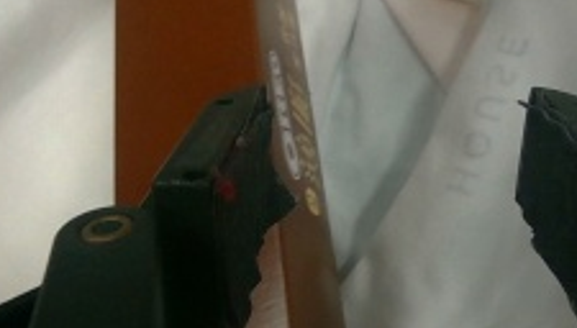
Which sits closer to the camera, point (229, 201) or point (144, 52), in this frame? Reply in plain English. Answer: point (229, 201)
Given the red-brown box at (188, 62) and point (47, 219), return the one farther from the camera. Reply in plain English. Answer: Point (47, 219) is deeper.
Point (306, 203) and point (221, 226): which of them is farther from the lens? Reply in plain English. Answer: It's point (306, 203).
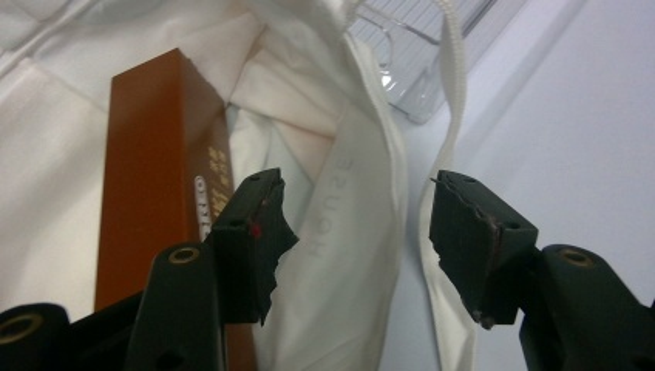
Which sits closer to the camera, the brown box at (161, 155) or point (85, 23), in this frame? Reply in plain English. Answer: the brown box at (161, 155)
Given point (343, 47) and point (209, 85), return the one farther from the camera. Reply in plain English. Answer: Point (209, 85) is deeper.
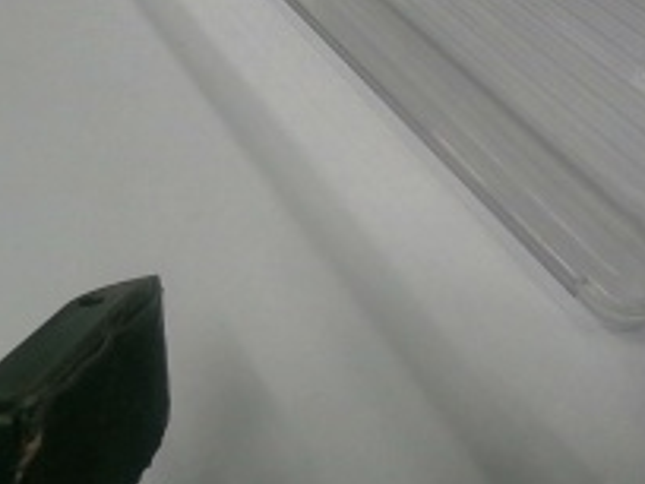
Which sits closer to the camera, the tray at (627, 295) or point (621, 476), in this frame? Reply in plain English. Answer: point (621, 476)
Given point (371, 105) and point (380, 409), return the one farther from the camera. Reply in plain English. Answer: Point (371, 105) is deeper.
